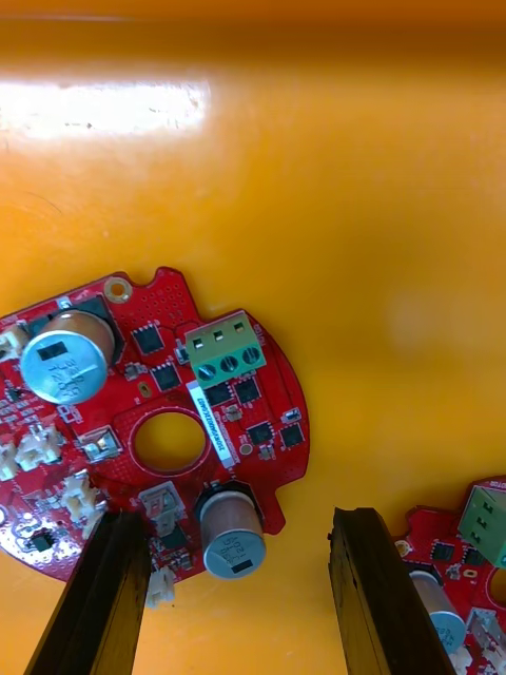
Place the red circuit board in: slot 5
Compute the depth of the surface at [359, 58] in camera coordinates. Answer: about 0.084 metres
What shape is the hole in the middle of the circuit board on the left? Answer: Round
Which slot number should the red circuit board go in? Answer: Slot 5
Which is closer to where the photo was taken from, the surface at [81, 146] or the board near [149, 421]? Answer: the surface at [81, 146]
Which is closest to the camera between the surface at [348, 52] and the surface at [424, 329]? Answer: the surface at [348, 52]
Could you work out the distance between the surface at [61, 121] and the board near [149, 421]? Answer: about 0.074 metres
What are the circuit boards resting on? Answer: They are resting on a smooth, shiny, orange-yellow surface.
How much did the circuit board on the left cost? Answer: Can't tell from the photo
